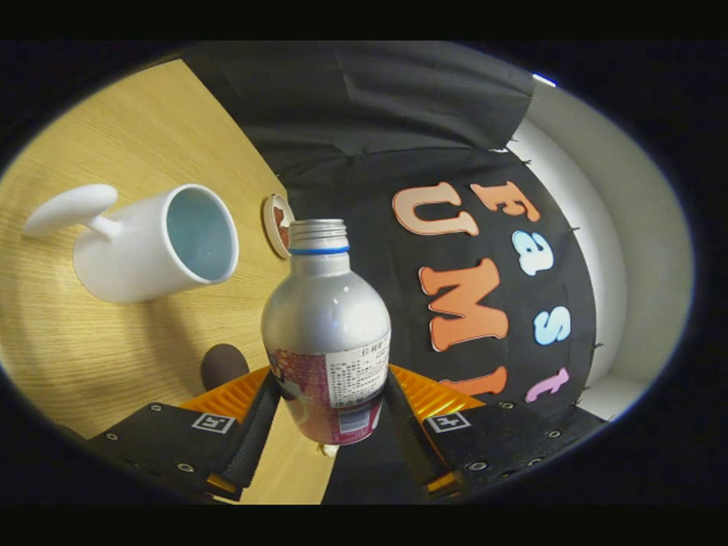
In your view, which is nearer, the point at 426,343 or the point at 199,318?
the point at 199,318

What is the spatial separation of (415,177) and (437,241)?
0.401 meters

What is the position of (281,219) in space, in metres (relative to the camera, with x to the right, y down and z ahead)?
(-0.182, -0.159, 0.568)

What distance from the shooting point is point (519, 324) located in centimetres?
72.5

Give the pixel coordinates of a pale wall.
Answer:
(622,250)

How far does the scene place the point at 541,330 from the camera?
727 millimetres

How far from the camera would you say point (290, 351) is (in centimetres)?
9.6

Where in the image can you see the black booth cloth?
(379, 106)

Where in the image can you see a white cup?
[155,243]

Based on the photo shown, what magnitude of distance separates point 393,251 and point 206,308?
644 millimetres

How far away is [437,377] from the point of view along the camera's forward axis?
2.177 ft

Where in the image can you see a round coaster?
(277, 225)

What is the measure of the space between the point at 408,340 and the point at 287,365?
64.8 centimetres

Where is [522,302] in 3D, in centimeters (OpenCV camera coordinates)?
(53.9, 11.0, 75.8)

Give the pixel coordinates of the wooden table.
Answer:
(136, 129)

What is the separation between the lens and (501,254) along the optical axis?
2.704ft

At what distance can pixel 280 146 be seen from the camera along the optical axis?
0.863m

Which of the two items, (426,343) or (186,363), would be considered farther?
(426,343)

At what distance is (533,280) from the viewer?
80.0 centimetres

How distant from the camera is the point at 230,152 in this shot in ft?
1.217

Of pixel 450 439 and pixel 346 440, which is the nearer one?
pixel 450 439

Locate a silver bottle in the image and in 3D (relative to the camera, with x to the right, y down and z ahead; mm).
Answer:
[326, 334], at (-14, 29, 95)

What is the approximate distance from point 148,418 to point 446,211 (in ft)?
3.252
